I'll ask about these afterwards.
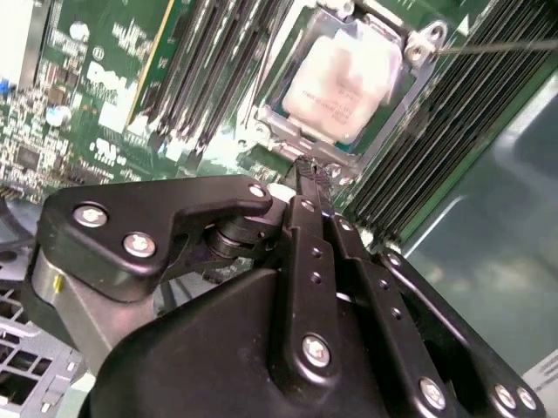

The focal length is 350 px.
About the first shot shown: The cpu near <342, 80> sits 166 millimetres from the camera.
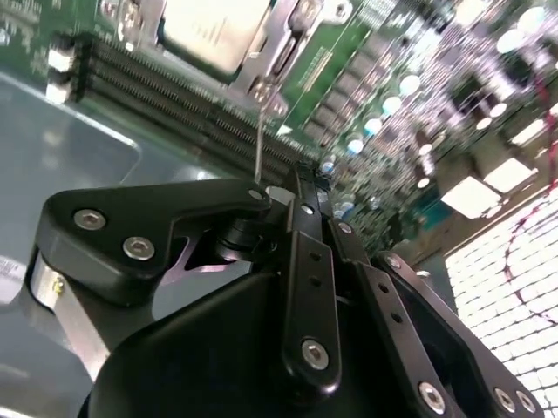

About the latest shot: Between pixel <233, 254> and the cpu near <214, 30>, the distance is 108 millimetres.
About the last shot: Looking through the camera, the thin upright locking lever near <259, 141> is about 199 millimetres away.
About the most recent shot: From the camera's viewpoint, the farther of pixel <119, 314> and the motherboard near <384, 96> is the motherboard near <384, 96>.
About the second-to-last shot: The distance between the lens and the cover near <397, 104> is 177 millimetres.
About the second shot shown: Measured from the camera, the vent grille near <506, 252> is 157 millimetres away.
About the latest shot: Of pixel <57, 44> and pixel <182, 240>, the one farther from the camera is pixel <57, 44>.
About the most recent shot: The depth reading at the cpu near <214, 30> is 156 millimetres.
